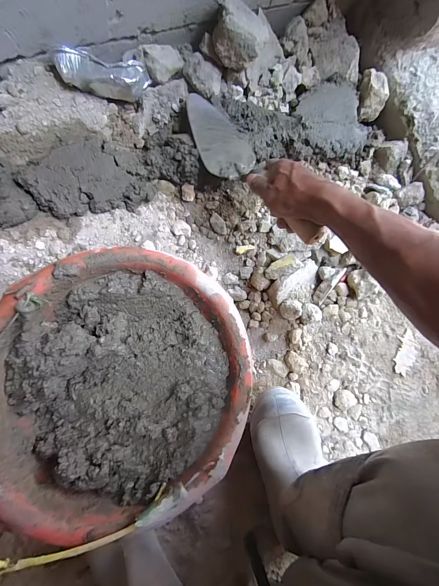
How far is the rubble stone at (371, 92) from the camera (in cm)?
57.1
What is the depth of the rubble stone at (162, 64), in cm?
49.1
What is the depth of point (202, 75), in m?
0.50
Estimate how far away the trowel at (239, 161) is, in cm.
44.5
